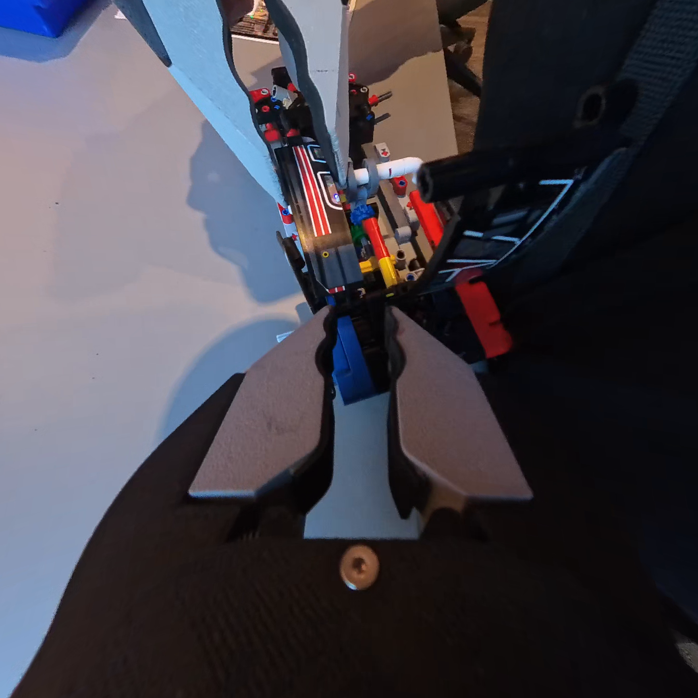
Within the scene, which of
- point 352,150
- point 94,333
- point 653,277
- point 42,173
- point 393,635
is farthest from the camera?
point 42,173

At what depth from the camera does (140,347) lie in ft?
0.67

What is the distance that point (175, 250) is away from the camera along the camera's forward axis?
0.22 m

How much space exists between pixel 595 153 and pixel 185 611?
12.6 centimetres

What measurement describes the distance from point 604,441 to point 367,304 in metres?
0.11

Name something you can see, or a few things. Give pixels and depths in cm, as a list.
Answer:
- shiny panel (316, 196): 15.2 cm

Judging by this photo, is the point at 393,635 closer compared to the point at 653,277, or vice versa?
the point at 393,635

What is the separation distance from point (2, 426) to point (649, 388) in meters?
0.30

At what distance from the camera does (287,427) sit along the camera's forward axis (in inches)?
3.10

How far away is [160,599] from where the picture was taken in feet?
0.16

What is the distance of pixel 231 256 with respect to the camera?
0.727ft

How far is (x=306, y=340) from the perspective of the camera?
0.11m

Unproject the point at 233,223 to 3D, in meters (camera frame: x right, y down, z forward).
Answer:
(-0.080, -0.089, 0.229)

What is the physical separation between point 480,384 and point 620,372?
6.2 cm

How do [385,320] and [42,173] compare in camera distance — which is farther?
[42,173]

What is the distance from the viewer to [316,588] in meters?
0.05

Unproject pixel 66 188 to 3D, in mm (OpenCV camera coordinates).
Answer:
(-199, -115, 236)

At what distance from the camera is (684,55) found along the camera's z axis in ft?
0.23
